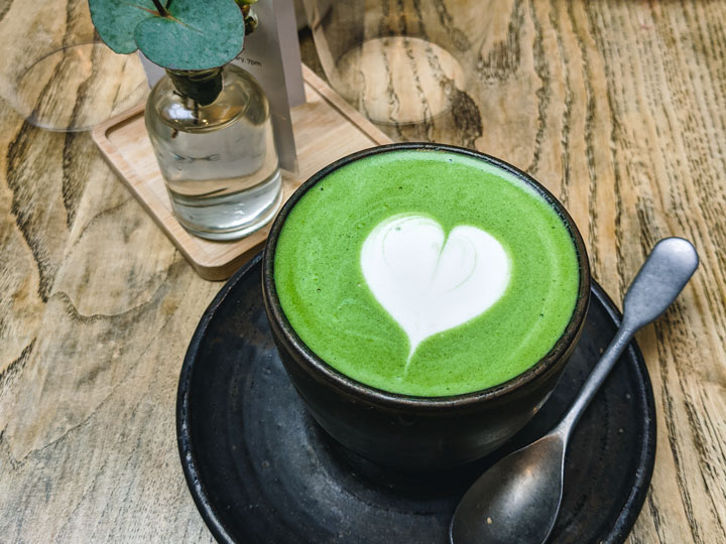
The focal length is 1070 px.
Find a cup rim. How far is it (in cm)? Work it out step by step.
Location: (410, 399)
Edge pixels: (262, 290), (586, 308)
Apparent span = √((586 - 262)² + (308 - 290)²) = 324 px
True span ≈ 9.0 cm
Distance = focal length · true span / apparent span = 1070 · 9.0 / 324 = 29.7 cm
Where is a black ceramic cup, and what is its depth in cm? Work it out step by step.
Location: (419, 415)
Edge pixels: (280, 355), (553, 385)
Apparent span = √((553 - 280)² + (385 - 355)²) = 275 px
True span ≈ 7.7 cm
Distance = focal length · true span / apparent span = 1070 · 7.7 / 275 = 30.0 cm
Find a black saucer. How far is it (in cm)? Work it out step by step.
Location: (354, 494)
Edge pixels: (176, 429), (652, 457)
Apparent span = √((652 - 176)² + (457 - 429)²) = 477 px
True span ≈ 15.4 cm
Distance = focal length · true span / apparent span = 1070 · 15.4 / 477 = 34.5 cm
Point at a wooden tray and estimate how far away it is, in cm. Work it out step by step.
Location: (315, 152)
Edge pixels: (133, 194), (377, 128)
Apparent span = √((377 - 133)² + (194 - 128)²) = 253 px
True span ≈ 10.8 cm
Distance = focal length · true span / apparent span = 1070 · 10.8 / 253 = 45.7 cm
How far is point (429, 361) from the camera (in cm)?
30.1
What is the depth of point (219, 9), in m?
0.340
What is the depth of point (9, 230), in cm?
43.6
